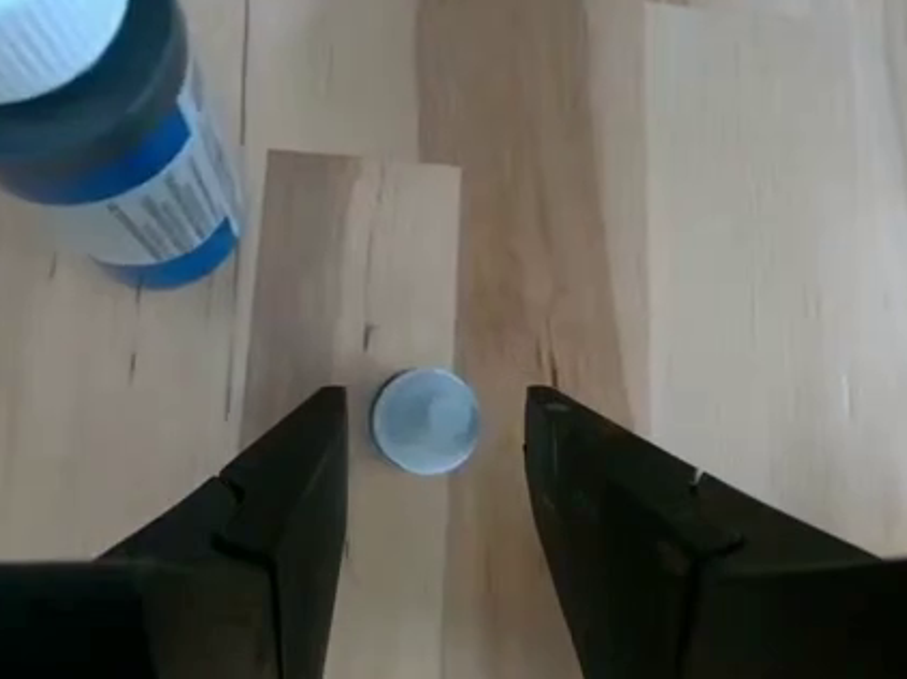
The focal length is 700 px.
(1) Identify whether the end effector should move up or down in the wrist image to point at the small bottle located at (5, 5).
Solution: up
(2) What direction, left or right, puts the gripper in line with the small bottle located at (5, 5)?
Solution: left
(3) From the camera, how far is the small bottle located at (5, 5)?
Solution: 0.057 m
